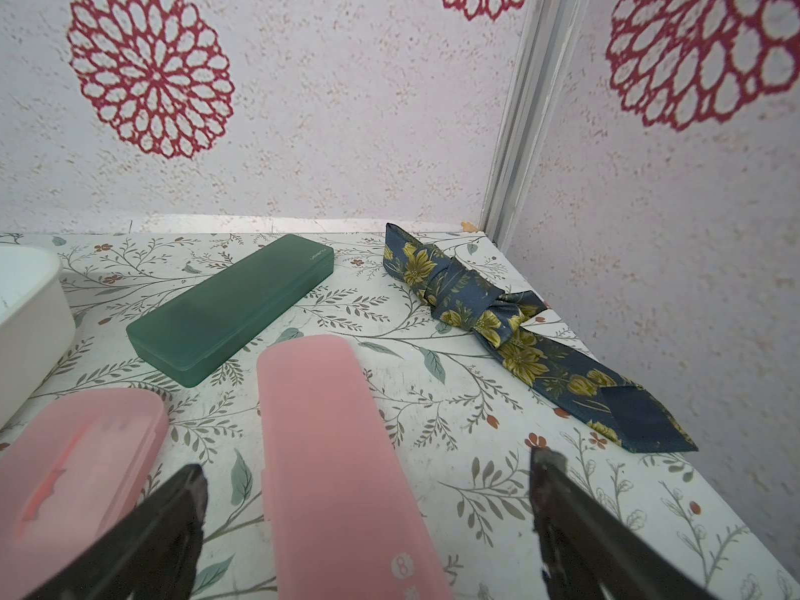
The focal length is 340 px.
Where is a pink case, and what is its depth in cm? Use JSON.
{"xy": [354, 548], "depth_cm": 16.7}
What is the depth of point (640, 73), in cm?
31.5
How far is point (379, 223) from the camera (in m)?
0.526
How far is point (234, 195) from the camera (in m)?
0.474
